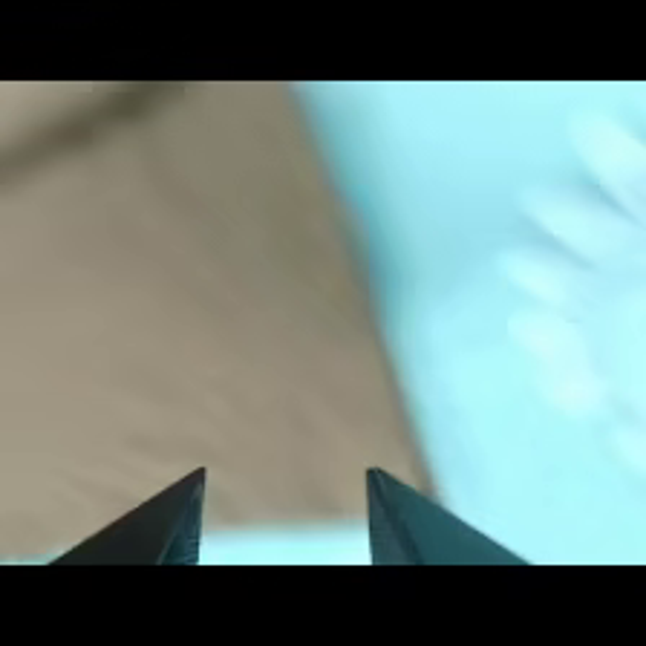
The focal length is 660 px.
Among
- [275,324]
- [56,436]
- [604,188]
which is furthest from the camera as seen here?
[56,436]

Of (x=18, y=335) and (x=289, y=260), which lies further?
(x=18, y=335)

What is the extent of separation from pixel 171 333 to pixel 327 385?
0.263 ft

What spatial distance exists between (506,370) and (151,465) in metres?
0.194

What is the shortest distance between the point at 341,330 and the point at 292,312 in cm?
2.2

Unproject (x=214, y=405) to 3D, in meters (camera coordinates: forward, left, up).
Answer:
(0.301, 0.030, -0.021)

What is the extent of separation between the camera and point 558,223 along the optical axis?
197 millimetres

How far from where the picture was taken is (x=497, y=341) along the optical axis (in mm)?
219

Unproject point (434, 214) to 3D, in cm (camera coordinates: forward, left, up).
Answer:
(21.6, -5.0, 4.7)

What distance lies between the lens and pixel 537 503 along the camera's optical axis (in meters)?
0.233

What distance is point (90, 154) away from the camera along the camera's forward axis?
11.38 inches

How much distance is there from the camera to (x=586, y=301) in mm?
200

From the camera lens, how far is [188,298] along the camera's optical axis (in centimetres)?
28.6

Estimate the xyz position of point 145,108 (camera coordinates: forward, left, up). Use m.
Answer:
(0.265, 0.054, 0.100)

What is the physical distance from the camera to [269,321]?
26.7 cm

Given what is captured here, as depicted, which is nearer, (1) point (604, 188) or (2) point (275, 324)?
(1) point (604, 188)

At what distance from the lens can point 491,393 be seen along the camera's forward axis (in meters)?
0.227

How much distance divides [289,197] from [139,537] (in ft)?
0.476

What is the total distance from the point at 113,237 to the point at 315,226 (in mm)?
106

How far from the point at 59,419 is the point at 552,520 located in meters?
0.257

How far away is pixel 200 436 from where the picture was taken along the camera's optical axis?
12.37 inches

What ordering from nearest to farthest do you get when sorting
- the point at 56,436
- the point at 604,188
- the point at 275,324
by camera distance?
the point at 604,188
the point at 275,324
the point at 56,436
